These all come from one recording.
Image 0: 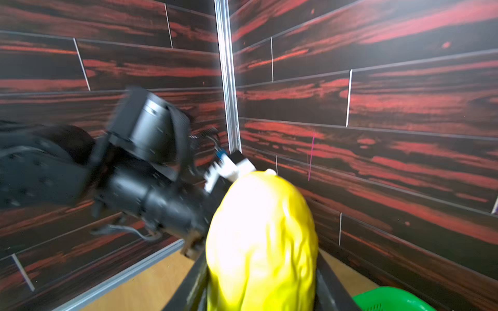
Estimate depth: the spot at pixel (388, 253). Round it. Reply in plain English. 0.41 m.
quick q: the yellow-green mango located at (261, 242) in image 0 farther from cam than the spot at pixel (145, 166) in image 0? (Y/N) N.
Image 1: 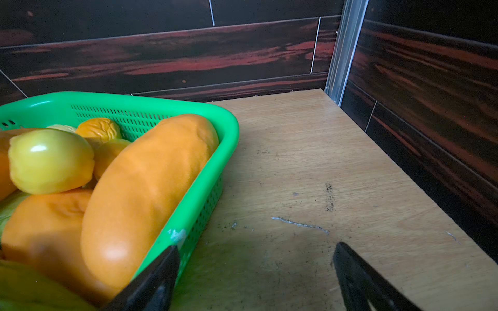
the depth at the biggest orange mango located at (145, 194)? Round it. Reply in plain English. Estimated at 0.13 m.
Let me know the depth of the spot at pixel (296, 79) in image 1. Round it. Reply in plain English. I'd estimate 0.45 m.
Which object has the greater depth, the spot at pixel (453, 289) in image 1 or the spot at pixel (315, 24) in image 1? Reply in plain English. The spot at pixel (315, 24) in image 1 is more distant.
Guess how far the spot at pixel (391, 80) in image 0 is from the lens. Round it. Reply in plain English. Around 0.32 m.
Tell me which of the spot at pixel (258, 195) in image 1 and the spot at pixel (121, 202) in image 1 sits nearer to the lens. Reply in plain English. It's the spot at pixel (121, 202) in image 1.
